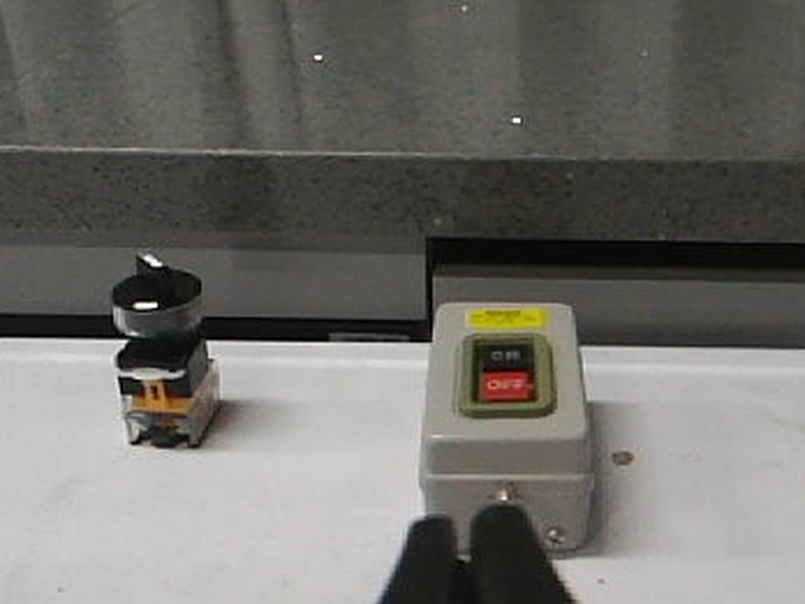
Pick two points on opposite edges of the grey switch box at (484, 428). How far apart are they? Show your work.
True span ≈ 5.7 cm
Edges: (425, 427), (594, 431)
Span in pixels = √((594 − 425)² + (431 − 427)²) = 169 px
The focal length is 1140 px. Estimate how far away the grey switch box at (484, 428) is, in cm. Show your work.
Depth = focal length × true span / span in pixels = 1140 × 5.7 / 169 = 38.4 cm
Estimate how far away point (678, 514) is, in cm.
41.9
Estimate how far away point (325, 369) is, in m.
0.52
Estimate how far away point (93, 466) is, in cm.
45.1
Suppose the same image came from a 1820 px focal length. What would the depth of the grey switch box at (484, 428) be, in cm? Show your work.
Depth = focal length × true span / span in pixels = 1820 × 5.7 / 169 = 61.4 cm
